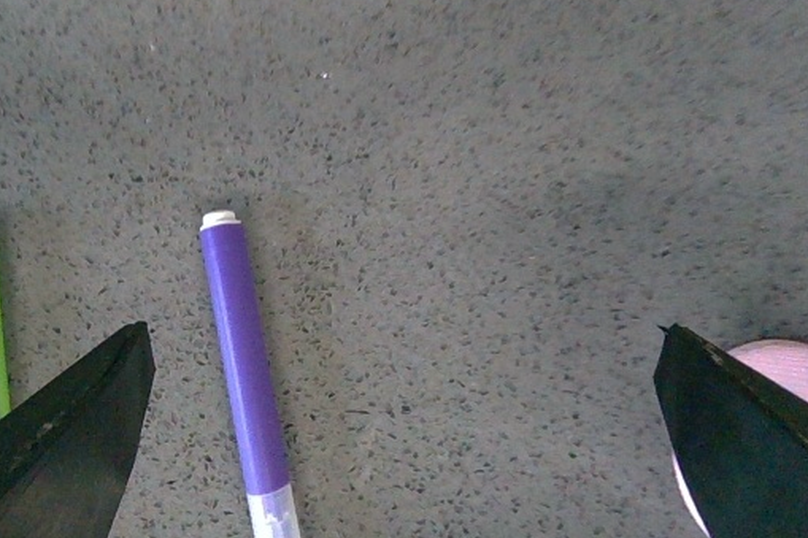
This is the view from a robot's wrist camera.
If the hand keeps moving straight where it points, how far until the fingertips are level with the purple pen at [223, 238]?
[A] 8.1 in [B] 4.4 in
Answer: B
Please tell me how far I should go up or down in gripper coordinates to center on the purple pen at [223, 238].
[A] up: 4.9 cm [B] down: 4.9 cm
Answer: B
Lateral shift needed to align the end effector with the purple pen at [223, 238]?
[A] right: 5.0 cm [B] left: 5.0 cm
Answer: B
